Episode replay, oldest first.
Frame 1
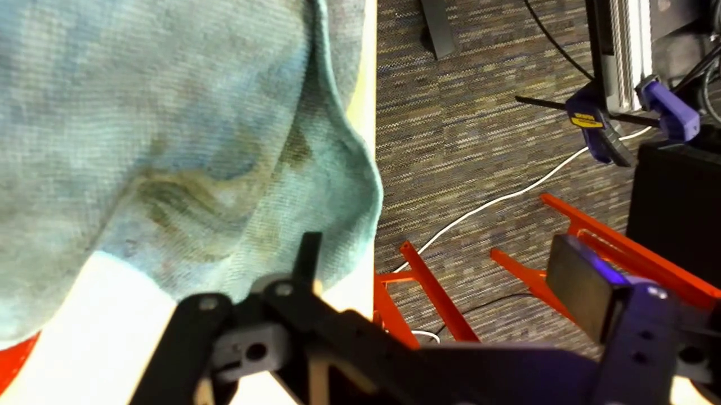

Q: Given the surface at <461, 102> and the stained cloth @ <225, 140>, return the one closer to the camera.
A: The stained cloth @ <225, 140>.
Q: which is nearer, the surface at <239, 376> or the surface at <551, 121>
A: The surface at <239, 376>.
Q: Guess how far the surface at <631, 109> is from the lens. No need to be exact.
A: Around 504 mm.
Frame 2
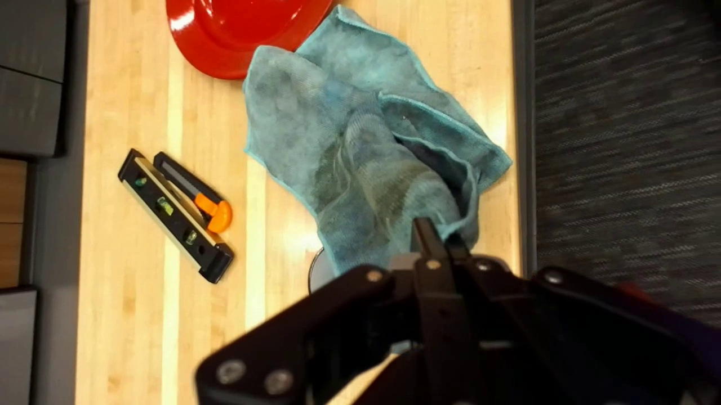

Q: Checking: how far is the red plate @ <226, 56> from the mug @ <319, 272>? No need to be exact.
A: Around 270 mm.
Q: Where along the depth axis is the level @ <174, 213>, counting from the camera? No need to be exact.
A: Around 505 mm.
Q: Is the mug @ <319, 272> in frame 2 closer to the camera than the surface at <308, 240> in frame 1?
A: Nope.
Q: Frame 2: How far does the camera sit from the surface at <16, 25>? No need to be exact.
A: Around 2027 mm.
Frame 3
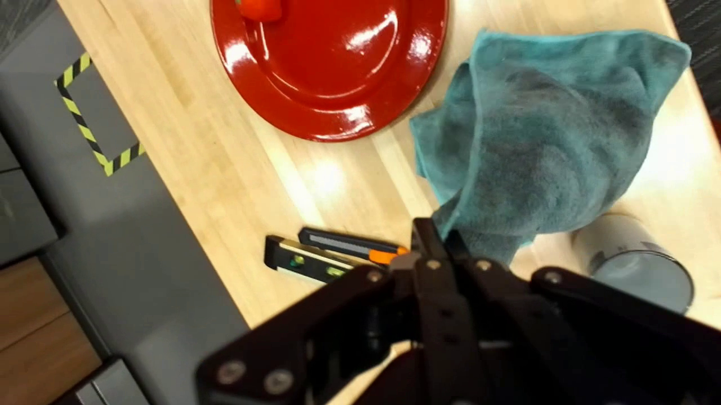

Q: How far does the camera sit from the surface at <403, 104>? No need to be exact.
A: Around 421 mm.
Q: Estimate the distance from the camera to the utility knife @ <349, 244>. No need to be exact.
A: Around 511 mm.
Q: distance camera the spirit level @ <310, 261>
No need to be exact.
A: Around 529 mm.
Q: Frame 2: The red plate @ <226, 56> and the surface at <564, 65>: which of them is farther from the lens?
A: The surface at <564, 65>.
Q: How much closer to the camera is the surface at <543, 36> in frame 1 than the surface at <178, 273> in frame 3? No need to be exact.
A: 672 mm.
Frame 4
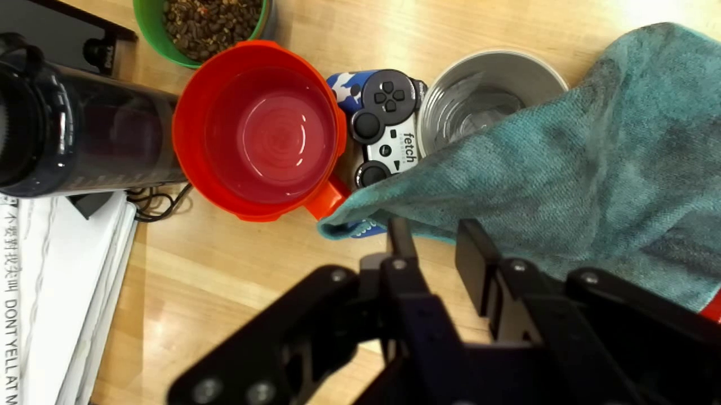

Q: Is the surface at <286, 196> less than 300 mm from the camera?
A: Nope.
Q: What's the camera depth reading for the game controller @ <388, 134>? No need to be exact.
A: Around 347 mm.
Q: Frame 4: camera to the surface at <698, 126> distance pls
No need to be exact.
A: Around 301 mm.
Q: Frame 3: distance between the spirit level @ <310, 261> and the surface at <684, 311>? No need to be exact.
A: Around 379 mm.
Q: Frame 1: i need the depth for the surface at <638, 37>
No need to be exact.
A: Around 461 mm.
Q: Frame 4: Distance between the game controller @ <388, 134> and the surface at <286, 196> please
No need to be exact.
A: Around 110 mm.
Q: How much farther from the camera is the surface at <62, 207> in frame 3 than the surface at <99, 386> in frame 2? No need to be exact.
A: 1582 mm.
